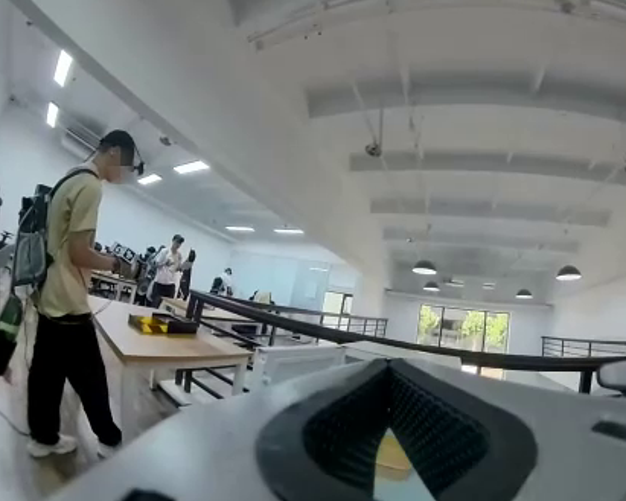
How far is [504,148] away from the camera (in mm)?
2471

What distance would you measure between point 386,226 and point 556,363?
517.5 centimetres

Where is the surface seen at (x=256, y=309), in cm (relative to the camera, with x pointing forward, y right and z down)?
(169.9, -41.7, 42.6)

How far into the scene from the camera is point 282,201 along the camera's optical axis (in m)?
2.942

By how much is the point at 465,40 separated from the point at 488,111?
1071 mm

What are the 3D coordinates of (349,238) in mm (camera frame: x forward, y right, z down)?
(4535, 712, -243)

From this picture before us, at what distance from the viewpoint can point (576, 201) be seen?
95.89 inches

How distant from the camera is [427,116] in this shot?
251.8 centimetres

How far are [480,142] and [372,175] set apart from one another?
79.19 inches

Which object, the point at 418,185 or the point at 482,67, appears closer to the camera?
the point at 482,67

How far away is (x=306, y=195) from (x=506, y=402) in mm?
3360

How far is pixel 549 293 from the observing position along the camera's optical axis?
4.214 meters

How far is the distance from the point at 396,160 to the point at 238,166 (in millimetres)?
2572

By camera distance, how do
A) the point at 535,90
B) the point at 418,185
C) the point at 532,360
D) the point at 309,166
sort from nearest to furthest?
the point at 532,360 → the point at 535,90 → the point at 309,166 → the point at 418,185

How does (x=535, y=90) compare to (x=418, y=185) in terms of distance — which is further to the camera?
(x=418, y=185)

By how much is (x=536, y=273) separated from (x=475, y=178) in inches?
167.16

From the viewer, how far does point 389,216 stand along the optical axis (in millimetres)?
5109

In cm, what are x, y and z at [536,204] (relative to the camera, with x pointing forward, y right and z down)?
(306.3, 429.1, -93.2)

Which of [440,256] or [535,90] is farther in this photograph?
[440,256]

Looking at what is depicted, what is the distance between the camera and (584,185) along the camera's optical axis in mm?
2057

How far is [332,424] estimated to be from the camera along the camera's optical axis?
2.67 inches

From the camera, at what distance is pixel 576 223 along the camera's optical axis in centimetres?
265.0

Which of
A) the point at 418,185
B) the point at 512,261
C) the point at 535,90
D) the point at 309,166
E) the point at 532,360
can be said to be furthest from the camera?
the point at 512,261
